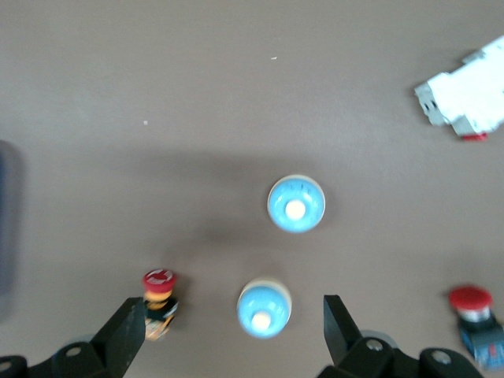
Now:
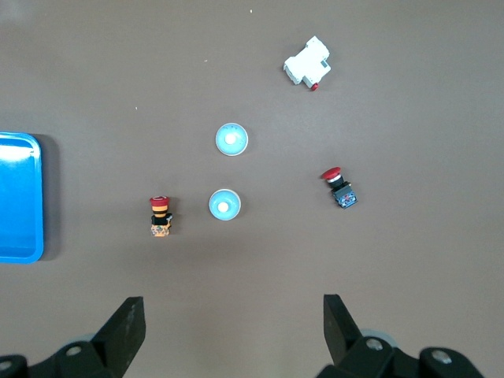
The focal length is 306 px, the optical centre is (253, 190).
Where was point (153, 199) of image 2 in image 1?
[149, 280]
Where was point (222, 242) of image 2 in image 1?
[249, 361]
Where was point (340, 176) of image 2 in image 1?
[489, 313]
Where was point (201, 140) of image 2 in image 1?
[243, 193]
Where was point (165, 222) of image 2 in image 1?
[163, 318]
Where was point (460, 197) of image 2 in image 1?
out of view
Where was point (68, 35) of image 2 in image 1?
out of view
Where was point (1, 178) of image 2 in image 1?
out of view
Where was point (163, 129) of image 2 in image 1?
[184, 164]
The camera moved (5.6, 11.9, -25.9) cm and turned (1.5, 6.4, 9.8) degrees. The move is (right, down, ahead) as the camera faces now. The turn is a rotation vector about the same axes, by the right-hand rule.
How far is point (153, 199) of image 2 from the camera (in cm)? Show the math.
Same point in image 1: (149, 280)
Lens distortion: small
Corrected for the turn = (149, 280) rotated by (-1.5, -6.4, -9.8) degrees = (127, 313)
Disparity in y = 313 - 199 = 114 px
Pixels from centre = 313 - 190 = 123 px
Depth = (focal length * move down - pixels from centre * move ahead) / disparity = (306 * 11.9 - 123 * (-25.9)) / 114 = (3641.4 - (-3185.7)) / 114 = 6827.1 / 114 = 59.9 cm
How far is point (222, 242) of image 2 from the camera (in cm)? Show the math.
Same point in image 1: (249, 361)
Lens distortion: small
Corrected for the turn = (249, 361) rotated by (-1.5, -6.4, -9.8) degrees = (245, 373)
Disparity in y = 373 - 242 = 131 px
Pixels from centre = 373 - 190 = 183 px
Depth = (focal length * move down - pixels from centre * move ahead) / disparity = (306 * 11.9 - 183 * (-25.9)) / 131 = (3641.4 - (-4739.7)) / 131 = 8381.1 / 131 = 64.0 cm
